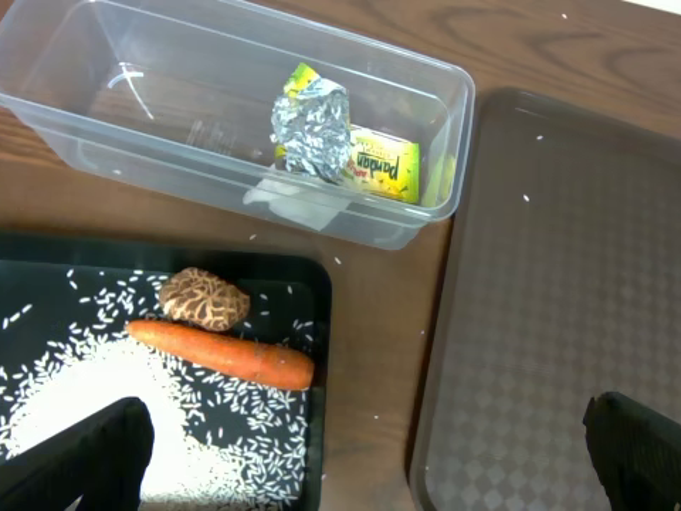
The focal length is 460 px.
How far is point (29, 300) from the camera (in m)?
0.333
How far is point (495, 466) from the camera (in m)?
0.352
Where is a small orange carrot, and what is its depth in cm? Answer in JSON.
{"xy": [274, 366], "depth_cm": 32.2}
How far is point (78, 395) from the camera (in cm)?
32.0
